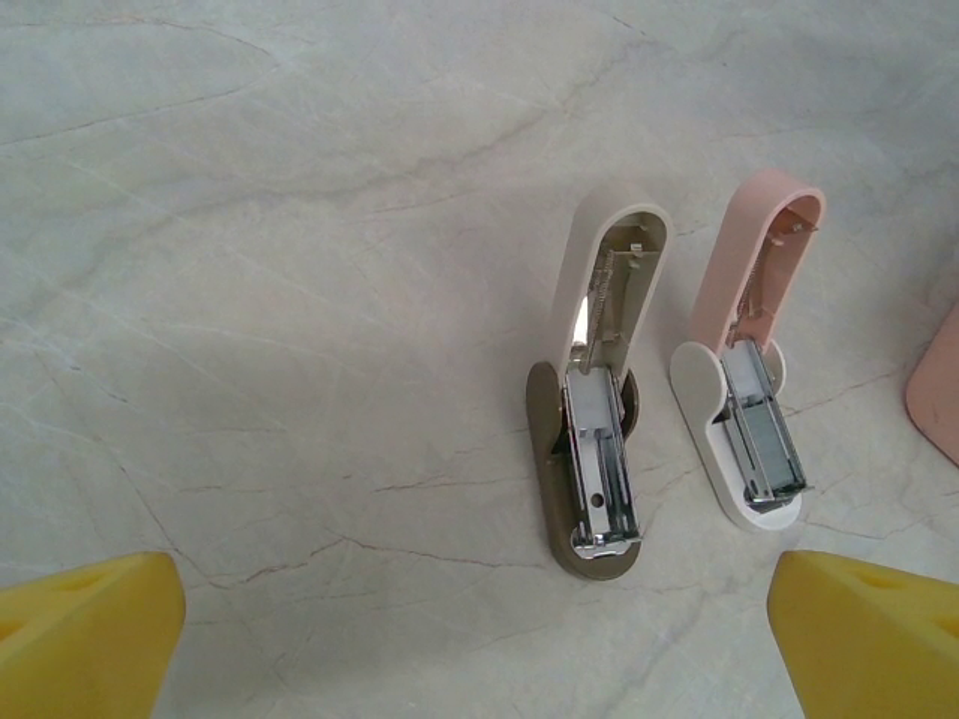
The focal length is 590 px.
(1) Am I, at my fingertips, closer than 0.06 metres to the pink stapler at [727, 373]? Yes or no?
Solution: no
